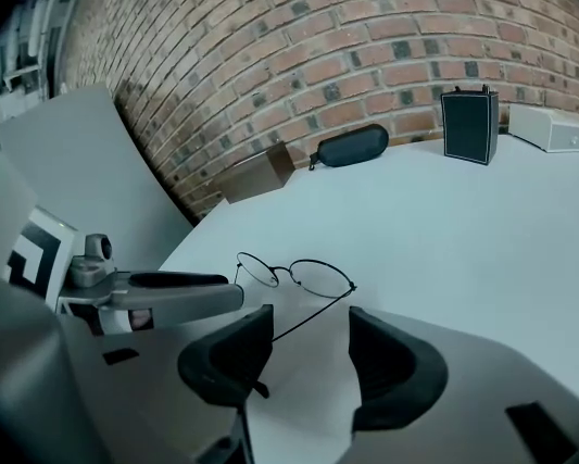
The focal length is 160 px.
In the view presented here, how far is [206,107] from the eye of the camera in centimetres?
41.5

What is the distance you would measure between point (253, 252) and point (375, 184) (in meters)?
0.232

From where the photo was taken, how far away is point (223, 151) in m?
0.515

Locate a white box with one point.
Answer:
(548, 127)

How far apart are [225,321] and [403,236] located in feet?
0.754

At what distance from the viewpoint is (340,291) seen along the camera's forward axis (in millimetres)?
147

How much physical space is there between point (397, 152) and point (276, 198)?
30.0 centimetres

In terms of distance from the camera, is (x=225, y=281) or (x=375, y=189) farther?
(x=375, y=189)

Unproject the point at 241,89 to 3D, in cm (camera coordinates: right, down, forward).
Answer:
(-14.2, -39.0, 36.0)

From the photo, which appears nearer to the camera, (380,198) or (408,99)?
(380,198)

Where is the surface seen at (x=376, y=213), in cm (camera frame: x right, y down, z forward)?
(11.6, -2.4, 19.9)

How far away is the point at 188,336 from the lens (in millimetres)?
186

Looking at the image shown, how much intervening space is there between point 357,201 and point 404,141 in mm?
285

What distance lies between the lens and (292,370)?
0.115 meters

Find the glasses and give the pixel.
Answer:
(292,272)

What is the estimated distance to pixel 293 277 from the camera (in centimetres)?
18.6

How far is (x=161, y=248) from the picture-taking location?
608 millimetres

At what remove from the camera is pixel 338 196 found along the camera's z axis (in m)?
0.269

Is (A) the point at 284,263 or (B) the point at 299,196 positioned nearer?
(A) the point at 284,263
